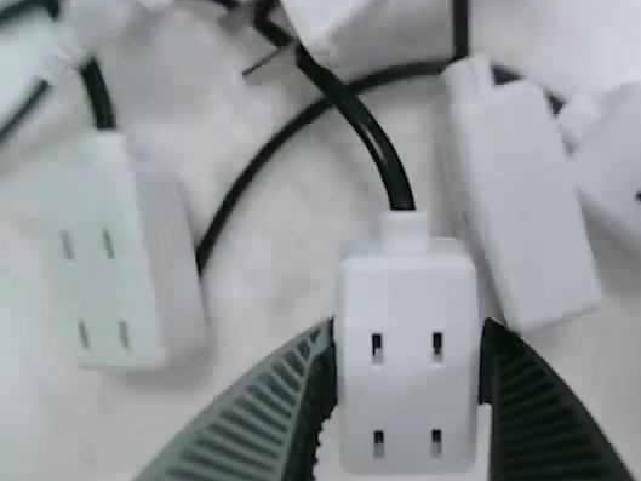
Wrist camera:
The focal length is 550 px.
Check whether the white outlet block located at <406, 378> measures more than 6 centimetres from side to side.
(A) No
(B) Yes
A
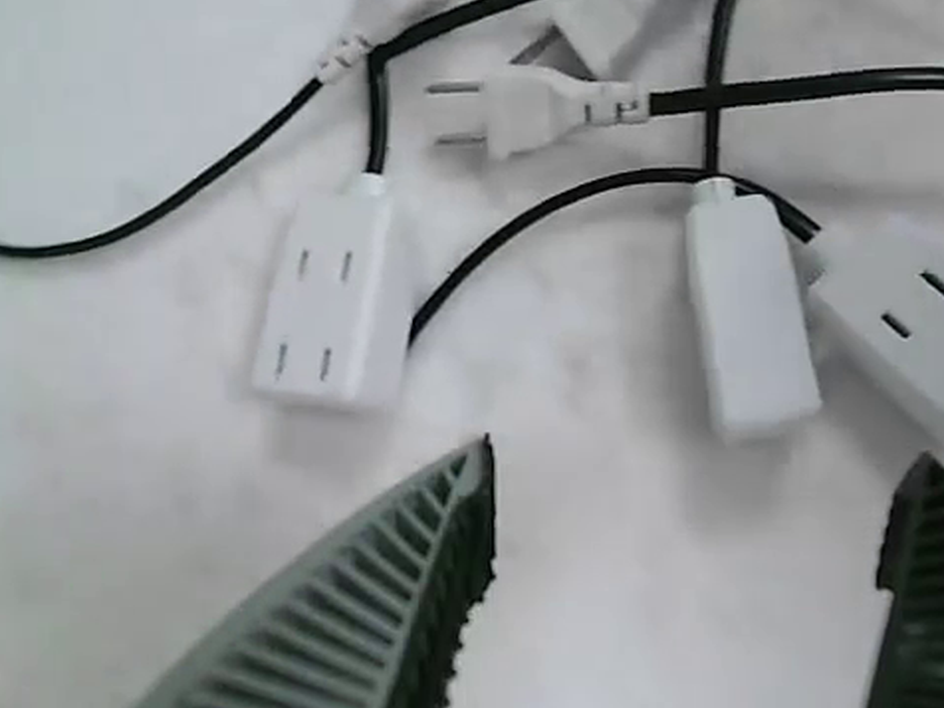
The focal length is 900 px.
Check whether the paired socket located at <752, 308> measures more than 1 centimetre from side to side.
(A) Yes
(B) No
A
